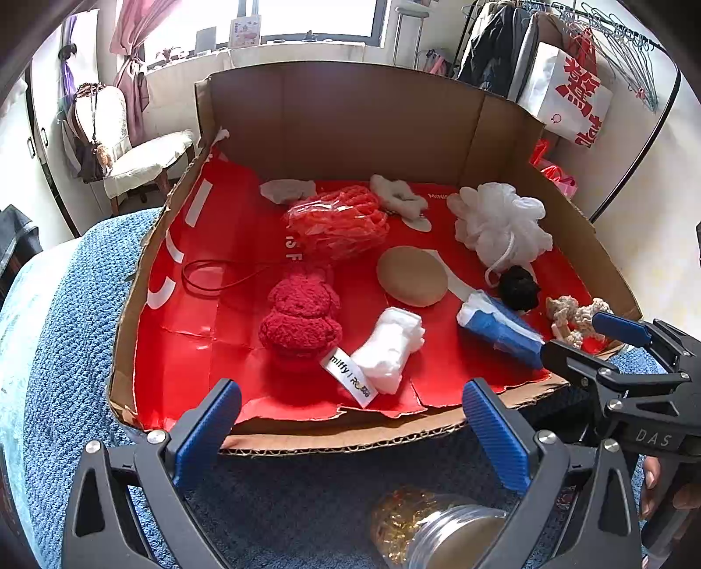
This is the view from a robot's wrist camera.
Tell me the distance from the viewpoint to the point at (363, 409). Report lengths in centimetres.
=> 12.9
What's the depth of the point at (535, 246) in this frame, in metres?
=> 0.193
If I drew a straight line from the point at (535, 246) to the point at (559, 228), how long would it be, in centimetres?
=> 7.7
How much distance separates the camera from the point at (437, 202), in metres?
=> 0.283
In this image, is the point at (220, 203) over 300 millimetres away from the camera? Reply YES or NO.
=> NO.
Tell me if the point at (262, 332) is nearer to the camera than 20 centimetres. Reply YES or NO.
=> YES.
